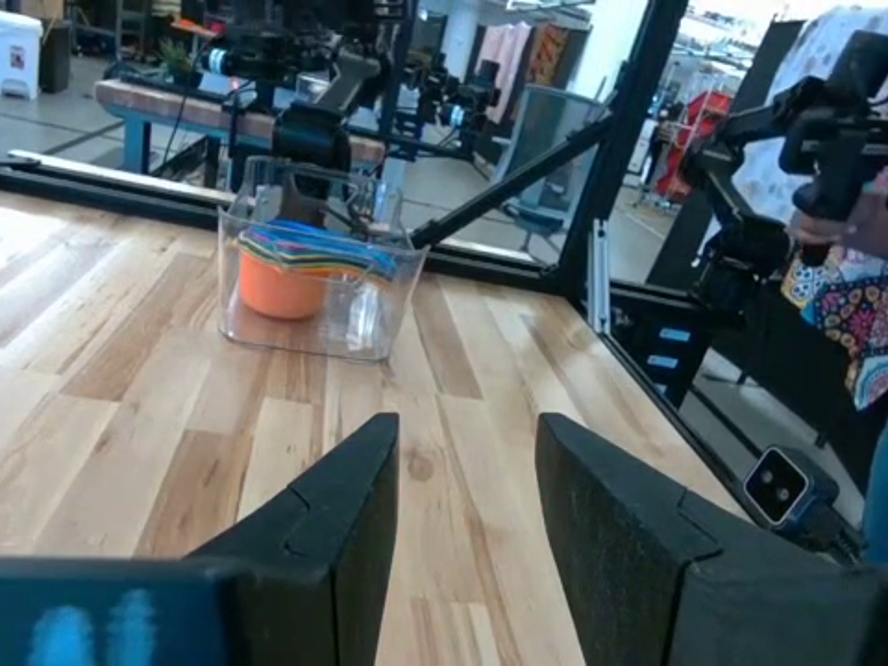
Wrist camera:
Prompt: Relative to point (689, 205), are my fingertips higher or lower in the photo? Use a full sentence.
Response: The fingertips are lower in the photo.

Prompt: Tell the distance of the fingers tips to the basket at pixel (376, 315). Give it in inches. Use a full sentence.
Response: The straight-line distance between the gripper tips and the basket at pixel (376, 315) is 15.8 inches.

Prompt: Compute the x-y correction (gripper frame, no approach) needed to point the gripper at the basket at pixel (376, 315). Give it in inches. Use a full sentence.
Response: The alignment correction needed for the basket at pixel (376, 315) in gripper coordinates is 2.0 inches to the left and 3.9 inches down.

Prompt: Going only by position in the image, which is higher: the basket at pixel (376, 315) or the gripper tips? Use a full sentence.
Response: In the image, the basket at pixel (376, 315) appears higher than the gripper tips.

